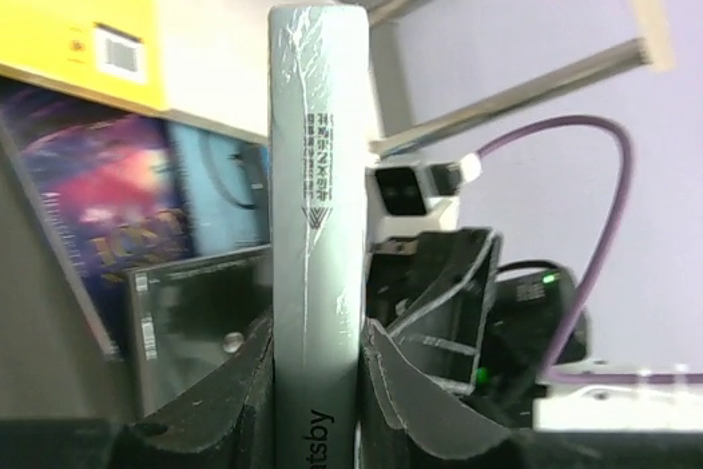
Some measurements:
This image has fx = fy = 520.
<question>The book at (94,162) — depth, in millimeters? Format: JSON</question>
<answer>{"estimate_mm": 360}</answer>
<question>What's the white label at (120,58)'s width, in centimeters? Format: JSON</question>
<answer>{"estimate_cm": 3.2}</answer>
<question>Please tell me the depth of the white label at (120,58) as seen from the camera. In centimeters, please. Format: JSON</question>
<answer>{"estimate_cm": 32.1}</answer>
